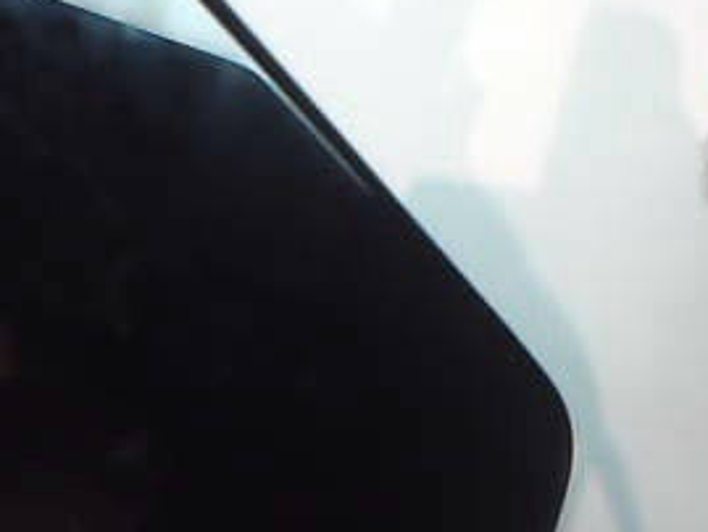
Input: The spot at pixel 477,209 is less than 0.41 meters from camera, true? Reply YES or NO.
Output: YES
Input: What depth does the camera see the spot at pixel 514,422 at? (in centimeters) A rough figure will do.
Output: About 19 centimeters from the camera.
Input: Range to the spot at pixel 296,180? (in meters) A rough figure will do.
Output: Close to 0.16 meters.
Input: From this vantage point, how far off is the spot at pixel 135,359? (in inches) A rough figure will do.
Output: I'd estimate 6 inches.
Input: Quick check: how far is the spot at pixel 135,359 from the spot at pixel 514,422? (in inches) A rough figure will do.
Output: About 3 inches apart.
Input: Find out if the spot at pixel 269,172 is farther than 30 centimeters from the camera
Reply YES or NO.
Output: NO
